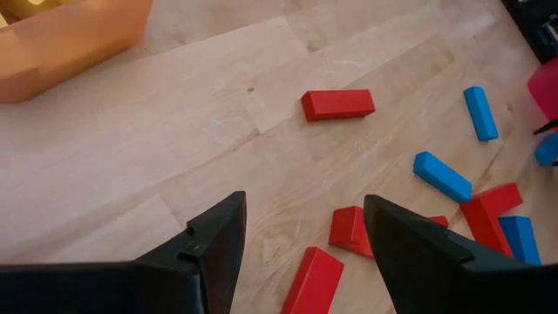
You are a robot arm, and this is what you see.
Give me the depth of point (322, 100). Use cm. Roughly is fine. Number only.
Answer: 26
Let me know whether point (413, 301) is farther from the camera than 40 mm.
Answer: Yep
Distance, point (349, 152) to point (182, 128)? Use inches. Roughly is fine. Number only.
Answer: 6
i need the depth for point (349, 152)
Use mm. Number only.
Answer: 276
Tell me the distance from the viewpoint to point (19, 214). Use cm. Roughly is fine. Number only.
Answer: 16
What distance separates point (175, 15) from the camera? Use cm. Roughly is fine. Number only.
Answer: 24
